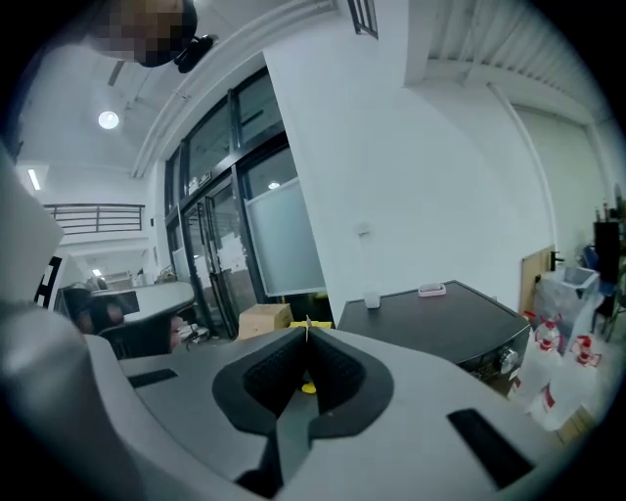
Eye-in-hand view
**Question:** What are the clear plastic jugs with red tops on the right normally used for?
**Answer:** Holding liquid

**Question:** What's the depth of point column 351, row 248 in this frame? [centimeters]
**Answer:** Maybe 102.4 cm.

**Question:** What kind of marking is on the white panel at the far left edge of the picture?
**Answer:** It has a bold black-and-white blocky pattern.

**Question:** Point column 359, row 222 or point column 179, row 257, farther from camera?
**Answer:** It would be point column 179, row 257.

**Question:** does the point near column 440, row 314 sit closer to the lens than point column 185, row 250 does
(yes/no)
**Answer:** Yes.

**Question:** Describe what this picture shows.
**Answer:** A gripper with black jaws points into a white-walled indoor room with a dark table, tall dark-framed glass doors, a cardboard box and clear plastic jugs with red tops.

